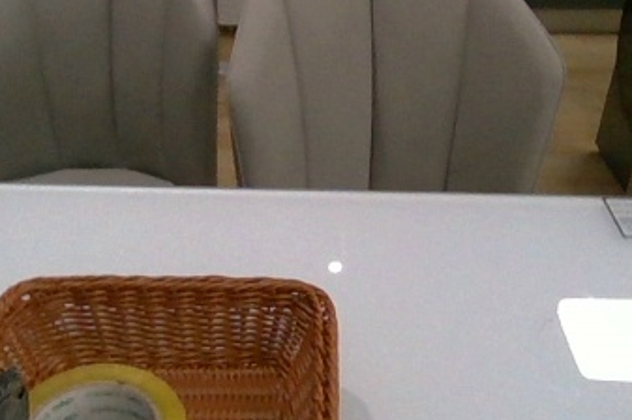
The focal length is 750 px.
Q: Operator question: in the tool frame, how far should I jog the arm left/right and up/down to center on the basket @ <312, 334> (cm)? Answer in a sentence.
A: To center the basket @ <312, 334> on the tool axis, the gripper moves 1.6 centimeters right and 25.0 centimeters down.
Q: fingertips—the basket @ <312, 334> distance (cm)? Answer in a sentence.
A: From the end effector fingertips to the basket @ <312, 334> it is 41.8 centimeters.
